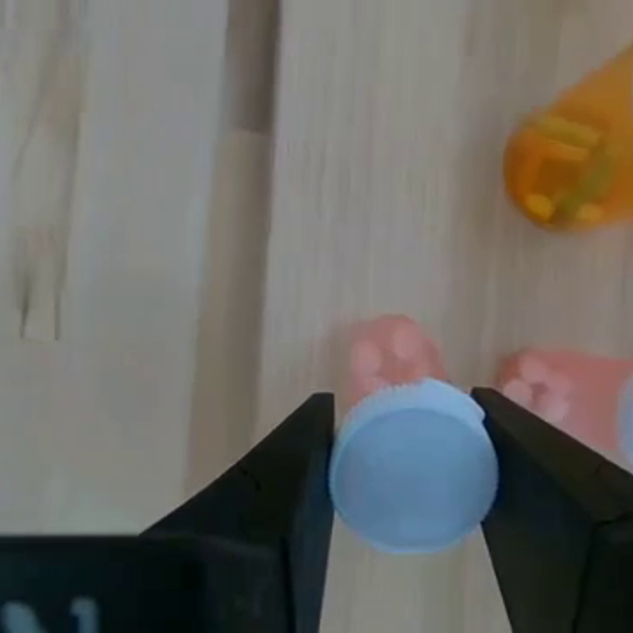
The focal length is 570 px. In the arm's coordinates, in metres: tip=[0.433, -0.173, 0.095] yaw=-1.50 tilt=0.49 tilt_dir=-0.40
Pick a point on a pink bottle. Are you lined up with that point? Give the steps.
Pink bottle: pixel (400, 438)
Spot straight below the gripper: (397, 415)
Gap right in the picture ~ -0.007 m
Gap up in the picture ~ -0.001 m
Picture right, in the arm's axes = (cos(yaw), sin(yaw)) = (cos(-1.50), sin(-1.50)) = (0.071, -0.997)
Picture up, in the arm's axes = (-sin(yaw), cos(yaw)) = (0.997, 0.071)
Move = gap right * picture right + gap up * picture up = -0.007 * (0.071, -0.997) + (-0.001) * (0.997, 0.071) = (-0.001, 0.007) m
Target = tip + move = (0.433, -0.173) + (-0.001, 0.007) = (0.432, -0.166) m
Distance to move = sqrt((-0.001)**2 + 0.007**2) = 0.007 m
Lined up (within 0.02 m)? 0.007 < 0.02, so yes
